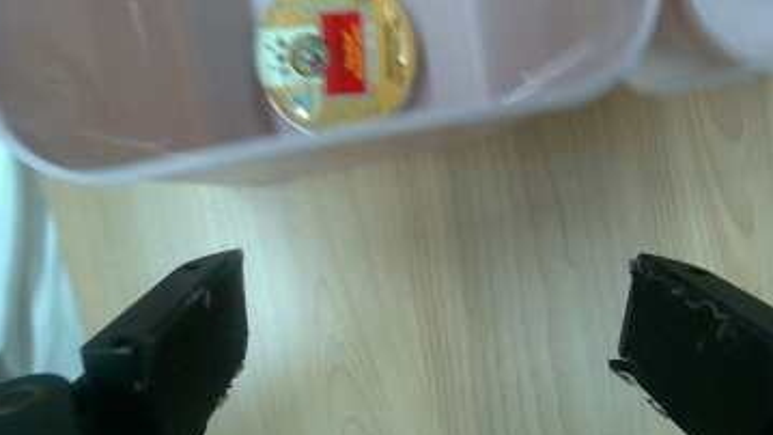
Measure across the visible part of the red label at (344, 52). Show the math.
Physical span ≈ 1.6 cm
Edges: (327, 54), (364, 51)
Apparent span = √((364 - 327)² + (54 - 51)²) = 37 px
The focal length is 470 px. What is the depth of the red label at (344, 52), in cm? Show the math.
Distance from the camera = focal length · physical span / apparent span = 470 · 1.6 / 37 = 20.3 cm
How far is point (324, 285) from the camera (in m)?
0.240
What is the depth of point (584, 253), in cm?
24.2
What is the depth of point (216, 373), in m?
0.082
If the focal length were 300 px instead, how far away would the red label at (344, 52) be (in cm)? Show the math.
Distance from the camera = focal length · physical span / apparent span = 300 · 1.6 / 37 = 13.0 cm
